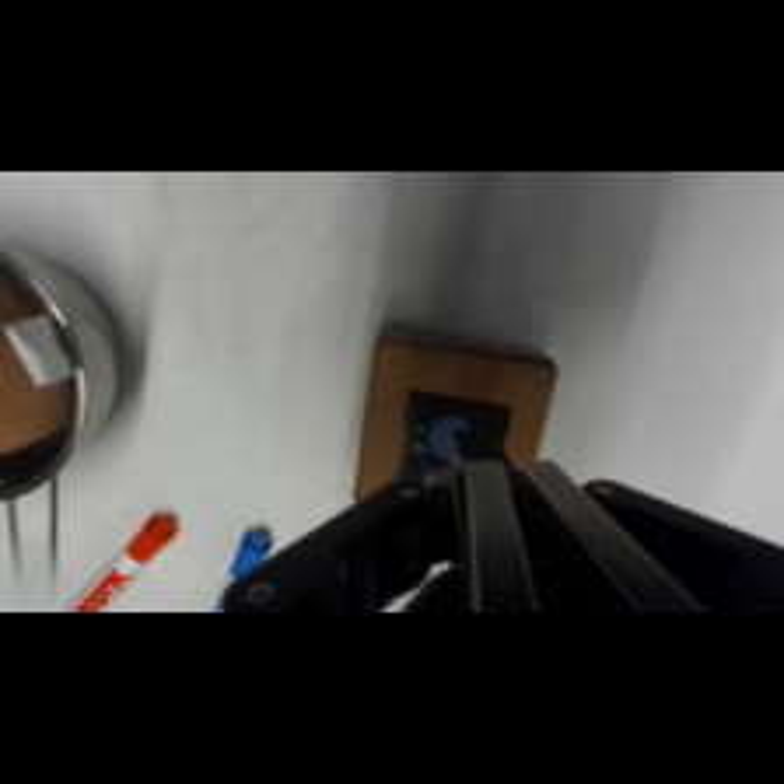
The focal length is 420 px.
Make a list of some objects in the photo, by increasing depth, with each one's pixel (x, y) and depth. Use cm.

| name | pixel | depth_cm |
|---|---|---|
| brown wooden block | [456, 369] | 19.6 |
| silver metal pot | [89, 337] | 20.0 |
| red marker | [159, 530] | 25.0 |
| blue marker | [257, 544] | 25.2 |

